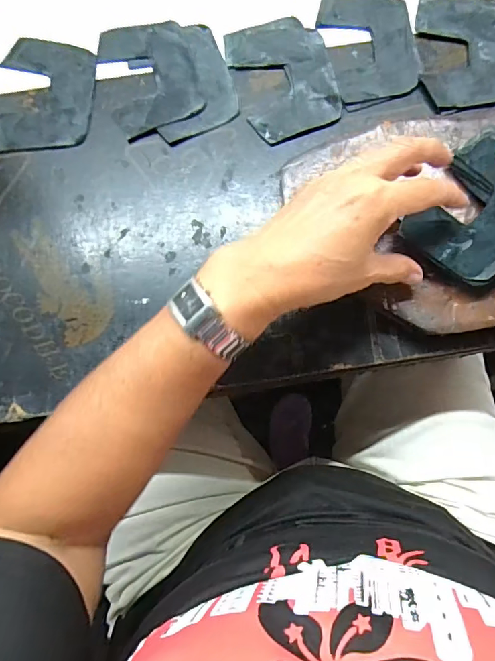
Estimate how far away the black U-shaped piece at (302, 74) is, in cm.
38.1
